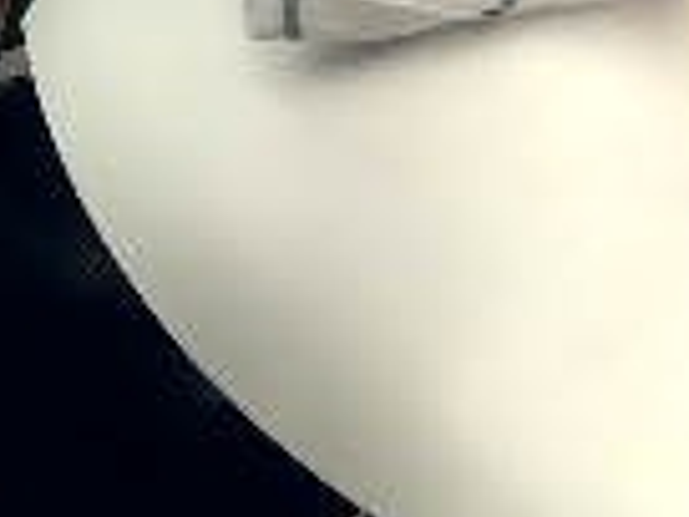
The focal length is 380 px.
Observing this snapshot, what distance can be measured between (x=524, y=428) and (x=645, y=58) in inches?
5.90

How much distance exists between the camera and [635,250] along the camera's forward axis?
0.103 meters

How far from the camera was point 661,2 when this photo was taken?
0.096m

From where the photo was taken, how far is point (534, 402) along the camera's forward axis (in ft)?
0.385

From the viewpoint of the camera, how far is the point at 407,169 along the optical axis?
0.133 metres

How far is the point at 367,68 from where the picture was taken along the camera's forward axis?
0.465 ft

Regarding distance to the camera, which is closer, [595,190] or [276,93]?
[595,190]

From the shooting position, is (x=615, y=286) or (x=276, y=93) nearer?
(x=615, y=286)

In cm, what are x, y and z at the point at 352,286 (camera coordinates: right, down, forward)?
(0.2, 1.0, 14.1)

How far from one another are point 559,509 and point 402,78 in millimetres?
176

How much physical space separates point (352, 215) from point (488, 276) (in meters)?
0.053

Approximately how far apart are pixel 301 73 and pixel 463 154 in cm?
7.3

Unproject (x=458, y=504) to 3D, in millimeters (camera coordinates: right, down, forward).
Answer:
(35, 97, 131)

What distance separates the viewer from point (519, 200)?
0.389 feet

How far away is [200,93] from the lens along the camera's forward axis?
166 mm

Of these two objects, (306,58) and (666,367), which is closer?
(666,367)

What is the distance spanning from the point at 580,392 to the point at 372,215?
9.7 cm

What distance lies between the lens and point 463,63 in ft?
0.418

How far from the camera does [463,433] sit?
5.03 inches

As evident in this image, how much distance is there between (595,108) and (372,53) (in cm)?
8.7

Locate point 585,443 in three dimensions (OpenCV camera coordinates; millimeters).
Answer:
(80, 70, 110)
